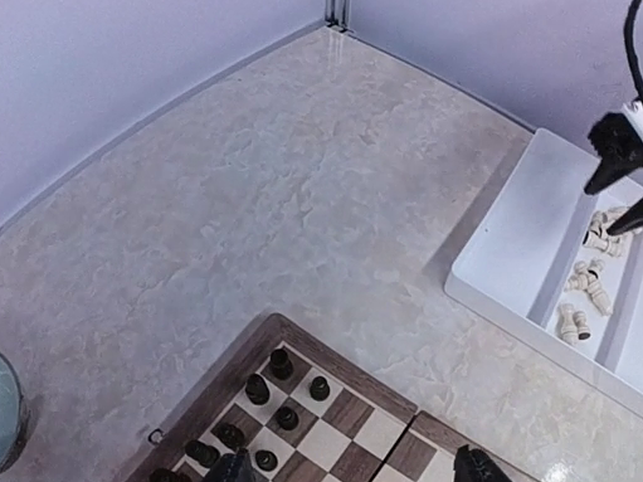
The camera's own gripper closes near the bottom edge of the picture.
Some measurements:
**Question:** The chessboard located at column 352, row 471 is how far from the camera? [centimeters] Format: JSON
**Answer:** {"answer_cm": 30.0}

**Question:** How much lateral travel brings the tool tip in line with the small pawn located at column 318, row 389? [centimeters] Format: JSON Count right as positive.
**Answer:** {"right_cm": -2.1}

**Question:** Compute the lateral displacement of the white rectangular plastic tray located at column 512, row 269 from the center of the fingertips. [centimeters] Format: JSON Count right as positive.
**Answer:** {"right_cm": 16.8}

